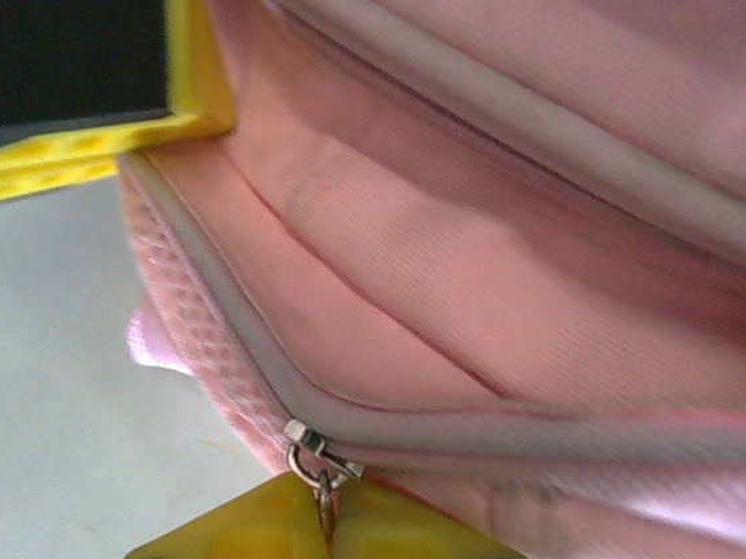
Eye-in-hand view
To line the gripper up with the pink bag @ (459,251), it needs to move 2.7 cm right.
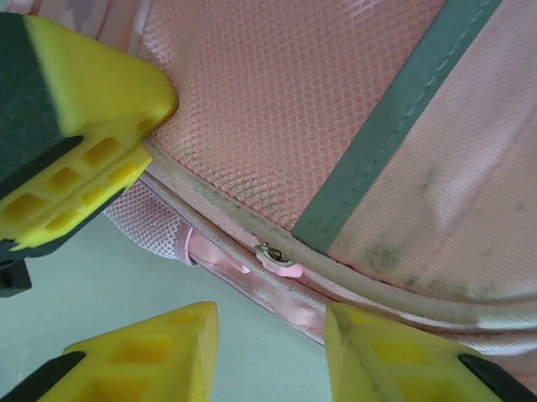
To line the gripper up with the teal strip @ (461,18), it needs to move 4.4 cm right.
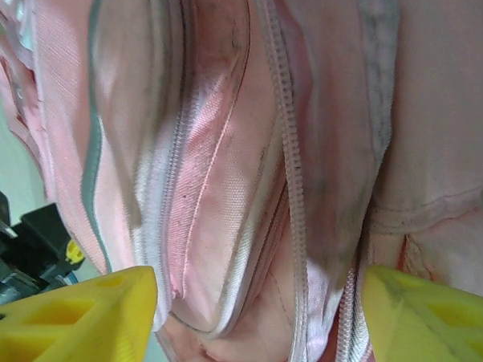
To line the gripper up with the bag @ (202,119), it needs to move 2.0 cm left.
